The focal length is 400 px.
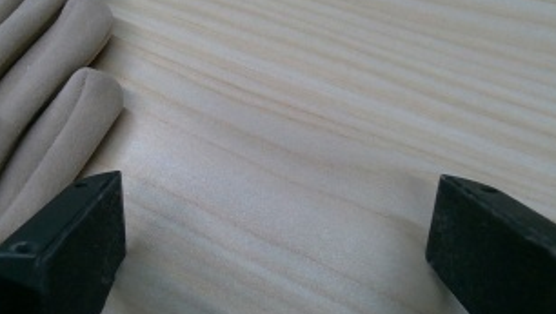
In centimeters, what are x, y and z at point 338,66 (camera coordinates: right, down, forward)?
(2.0, -3.1, 13.9)

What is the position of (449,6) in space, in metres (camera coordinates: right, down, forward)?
(0.065, -0.057, 0.158)

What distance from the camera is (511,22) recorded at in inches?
6.11

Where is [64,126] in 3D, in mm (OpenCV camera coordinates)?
(-62, -9, 108)

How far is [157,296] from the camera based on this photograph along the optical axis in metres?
0.097

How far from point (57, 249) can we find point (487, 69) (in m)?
0.143

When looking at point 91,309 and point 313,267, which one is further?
point 313,267

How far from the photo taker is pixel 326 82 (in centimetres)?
13.6

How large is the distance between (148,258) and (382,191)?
68 mm

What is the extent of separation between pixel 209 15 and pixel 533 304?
130 millimetres

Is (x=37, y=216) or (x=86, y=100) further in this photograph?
(x=86, y=100)

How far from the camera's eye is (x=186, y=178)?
0.113 m

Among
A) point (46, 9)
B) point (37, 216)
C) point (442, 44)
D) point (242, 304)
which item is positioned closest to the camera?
point (37, 216)

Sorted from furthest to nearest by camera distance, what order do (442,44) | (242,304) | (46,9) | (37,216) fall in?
(442,44), (46,9), (242,304), (37,216)

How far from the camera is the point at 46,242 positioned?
57 mm

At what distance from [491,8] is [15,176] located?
0.174m

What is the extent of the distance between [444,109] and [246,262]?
81mm

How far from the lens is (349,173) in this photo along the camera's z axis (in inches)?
4.69

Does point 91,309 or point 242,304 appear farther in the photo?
point 242,304

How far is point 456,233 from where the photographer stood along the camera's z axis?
3.18 inches

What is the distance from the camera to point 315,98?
13.2cm

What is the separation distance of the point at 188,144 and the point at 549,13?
0.143 metres

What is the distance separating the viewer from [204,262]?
102 mm
